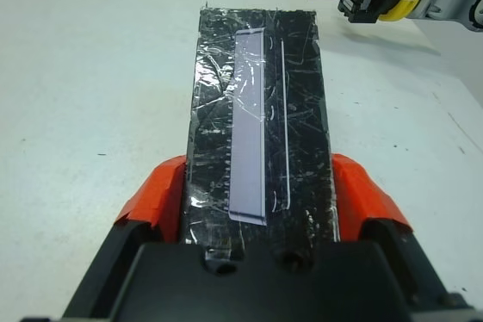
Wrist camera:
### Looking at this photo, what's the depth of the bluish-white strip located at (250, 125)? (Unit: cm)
11.2 cm

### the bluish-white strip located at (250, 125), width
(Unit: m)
0.014 m

